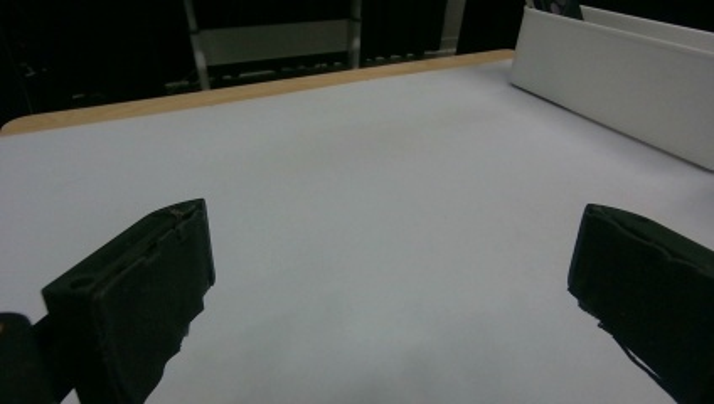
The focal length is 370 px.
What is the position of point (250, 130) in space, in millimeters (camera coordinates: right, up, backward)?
(-105, 71, -358)

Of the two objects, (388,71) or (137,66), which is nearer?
(388,71)

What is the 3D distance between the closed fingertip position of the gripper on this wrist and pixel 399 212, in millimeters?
157

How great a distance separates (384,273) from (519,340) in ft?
0.265

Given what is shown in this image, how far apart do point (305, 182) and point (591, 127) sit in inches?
12.97

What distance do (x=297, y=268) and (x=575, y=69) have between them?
391 millimetres

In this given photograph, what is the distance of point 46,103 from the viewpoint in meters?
1.366

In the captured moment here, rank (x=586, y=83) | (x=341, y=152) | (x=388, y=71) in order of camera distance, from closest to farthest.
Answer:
(x=341, y=152), (x=586, y=83), (x=388, y=71)

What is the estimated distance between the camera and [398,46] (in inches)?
100.19

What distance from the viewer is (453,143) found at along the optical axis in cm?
35.5

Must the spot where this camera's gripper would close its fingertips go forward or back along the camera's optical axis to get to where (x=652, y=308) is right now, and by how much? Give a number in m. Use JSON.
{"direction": "back", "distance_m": 0.046}

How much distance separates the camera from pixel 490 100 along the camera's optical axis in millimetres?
451

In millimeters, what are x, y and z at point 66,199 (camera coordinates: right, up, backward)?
(-209, 2, -261)

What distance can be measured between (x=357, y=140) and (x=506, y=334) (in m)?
0.219

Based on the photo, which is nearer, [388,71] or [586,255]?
[586,255]

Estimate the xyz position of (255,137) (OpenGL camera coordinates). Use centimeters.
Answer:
(-9.7, 6.2, -34.8)

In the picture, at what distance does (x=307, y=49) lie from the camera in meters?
1.792

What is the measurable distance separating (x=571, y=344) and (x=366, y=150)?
0.714 feet

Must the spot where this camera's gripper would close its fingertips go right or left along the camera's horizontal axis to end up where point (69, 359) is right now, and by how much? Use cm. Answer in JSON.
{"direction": "left", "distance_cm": 5.5}

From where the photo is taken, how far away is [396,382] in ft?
0.557

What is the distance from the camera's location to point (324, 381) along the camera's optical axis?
16.9 cm

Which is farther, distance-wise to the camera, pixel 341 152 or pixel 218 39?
pixel 218 39

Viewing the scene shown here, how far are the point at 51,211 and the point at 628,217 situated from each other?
320 mm

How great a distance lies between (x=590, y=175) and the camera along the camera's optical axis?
324mm

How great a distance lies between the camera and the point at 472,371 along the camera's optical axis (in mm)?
176

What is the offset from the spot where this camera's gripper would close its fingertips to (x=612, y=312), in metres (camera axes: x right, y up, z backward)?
(0.044, -0.016, 0.037)

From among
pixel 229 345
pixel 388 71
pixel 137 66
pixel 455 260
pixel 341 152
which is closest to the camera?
pixel 229 345
